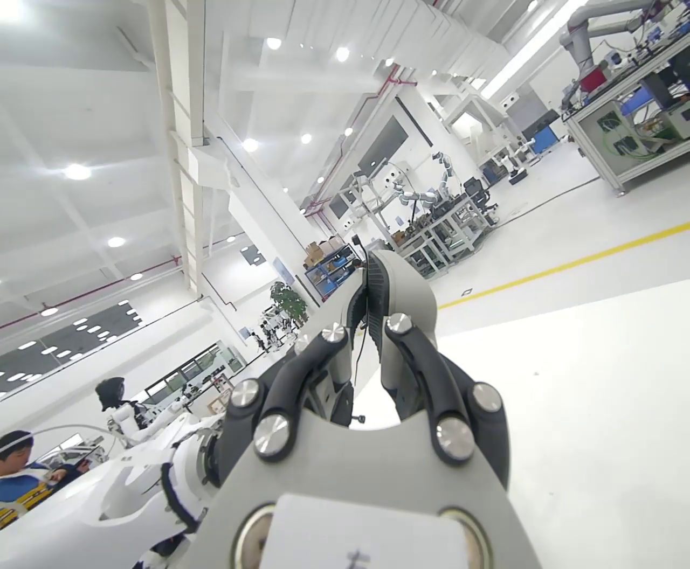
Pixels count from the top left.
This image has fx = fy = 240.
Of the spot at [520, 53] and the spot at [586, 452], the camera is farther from the spot at [520, 53].
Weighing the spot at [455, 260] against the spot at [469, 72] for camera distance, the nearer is the spot at [455, 260].
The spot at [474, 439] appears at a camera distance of 0.06 meters.
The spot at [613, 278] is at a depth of 1.48 meters.
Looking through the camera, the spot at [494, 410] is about 0.07 meters away.
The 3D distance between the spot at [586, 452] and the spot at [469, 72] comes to 7.79 meters.
